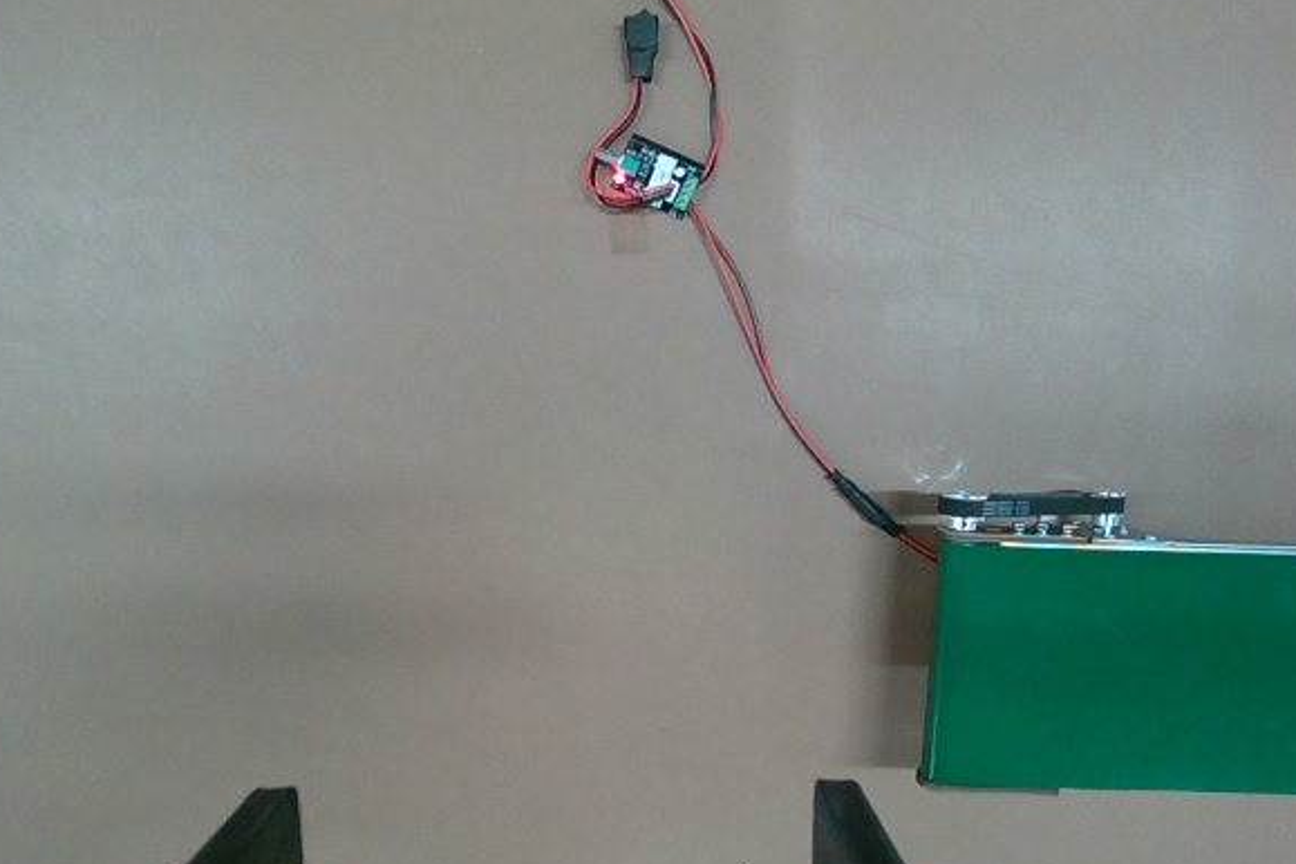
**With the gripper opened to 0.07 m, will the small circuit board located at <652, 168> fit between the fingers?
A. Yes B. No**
A

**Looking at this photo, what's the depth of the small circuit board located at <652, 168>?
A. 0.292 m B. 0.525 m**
B

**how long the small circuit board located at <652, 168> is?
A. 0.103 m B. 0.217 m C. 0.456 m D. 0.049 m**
D

